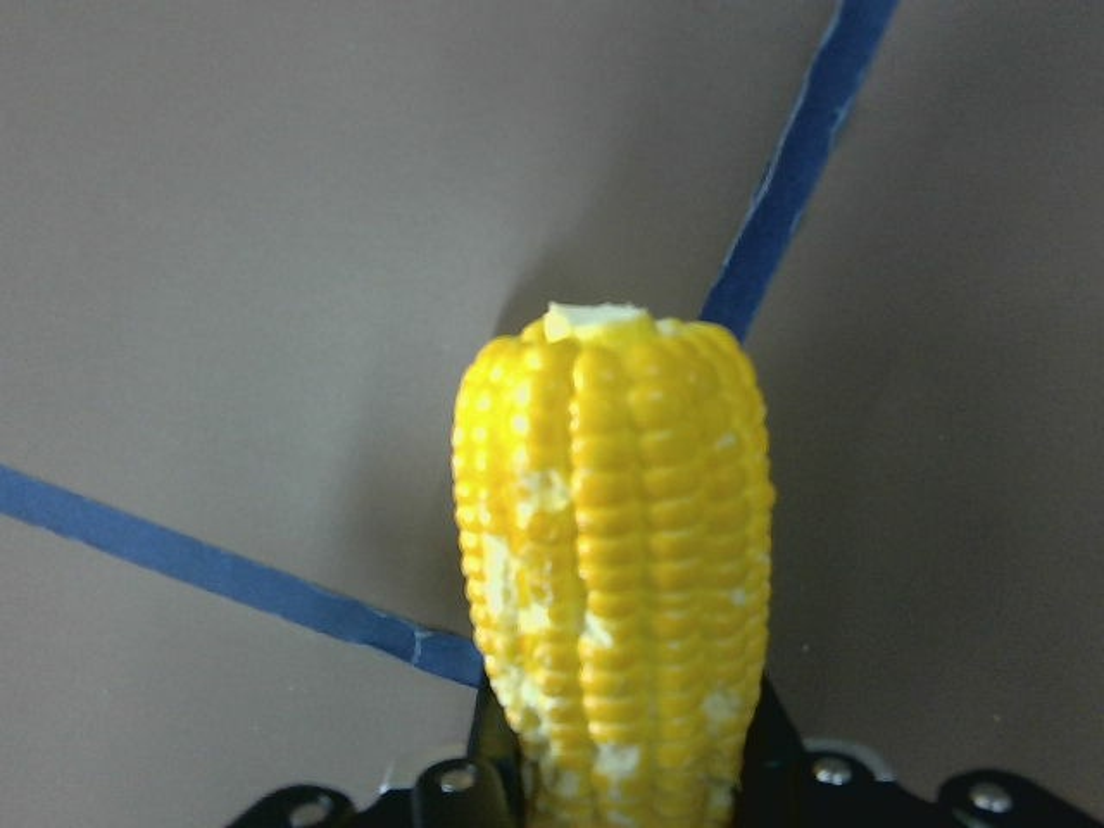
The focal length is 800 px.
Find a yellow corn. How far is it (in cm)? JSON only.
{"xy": [614, 495], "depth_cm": 10.7}
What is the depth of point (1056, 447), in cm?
16.1
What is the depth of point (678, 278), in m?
0.156
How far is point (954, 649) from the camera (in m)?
0.170
